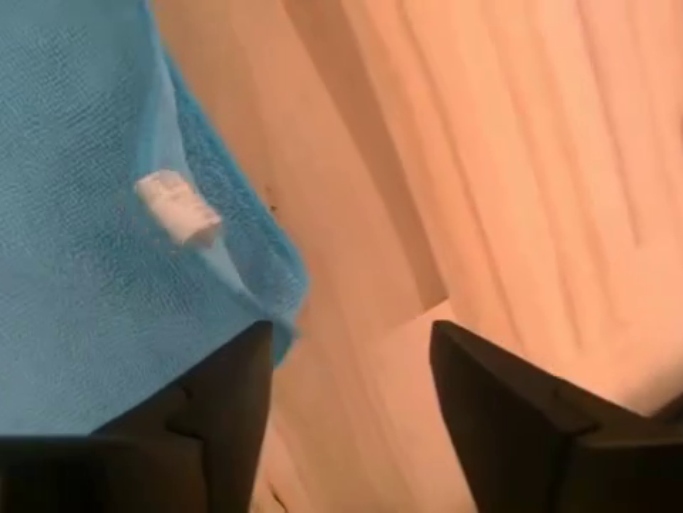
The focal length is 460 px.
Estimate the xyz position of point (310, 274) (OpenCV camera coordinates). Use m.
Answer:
(-0.013, 0.007, 0.194)

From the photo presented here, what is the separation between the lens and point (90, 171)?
15.5cm

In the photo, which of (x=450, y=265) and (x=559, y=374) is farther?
(x=559, y=374)

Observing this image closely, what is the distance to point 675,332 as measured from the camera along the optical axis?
0.902ft

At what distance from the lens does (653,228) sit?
26.5cm

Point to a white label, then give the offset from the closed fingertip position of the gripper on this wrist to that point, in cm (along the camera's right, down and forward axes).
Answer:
[178,207], offset (-6.0, -3.6, 4.5)

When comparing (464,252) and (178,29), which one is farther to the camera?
(464,252)

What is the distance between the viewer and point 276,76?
185 millimetres

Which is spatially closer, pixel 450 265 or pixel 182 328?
pixel 182 328

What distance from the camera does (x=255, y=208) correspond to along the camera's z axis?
6.82 inches

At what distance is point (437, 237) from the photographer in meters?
0.22

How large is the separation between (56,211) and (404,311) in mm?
145

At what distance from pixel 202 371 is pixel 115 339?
106mm

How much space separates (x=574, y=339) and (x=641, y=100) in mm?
134

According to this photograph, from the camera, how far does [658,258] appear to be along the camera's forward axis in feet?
0.88

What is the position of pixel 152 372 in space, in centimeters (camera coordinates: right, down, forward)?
(-7.0, 4.3, 16.8)

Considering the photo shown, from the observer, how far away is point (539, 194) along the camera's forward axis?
0.24m

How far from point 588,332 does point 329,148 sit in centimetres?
17.0
